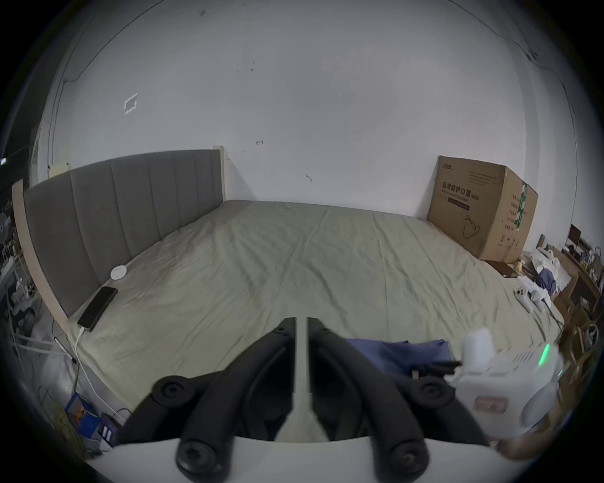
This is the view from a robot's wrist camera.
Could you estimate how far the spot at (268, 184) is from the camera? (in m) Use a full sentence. In this image, the depth of the spot at (268, 184) is roughly 1.136 m.
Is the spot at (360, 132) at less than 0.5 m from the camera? No
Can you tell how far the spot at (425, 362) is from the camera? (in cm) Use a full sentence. The distance between the lens and the spot at (425, 362) is 21.1 cm.
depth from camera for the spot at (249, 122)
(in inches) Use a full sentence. The range from the camera to the spot at (249, 122) is 37.7 in.
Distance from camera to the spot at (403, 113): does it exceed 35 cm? Yes
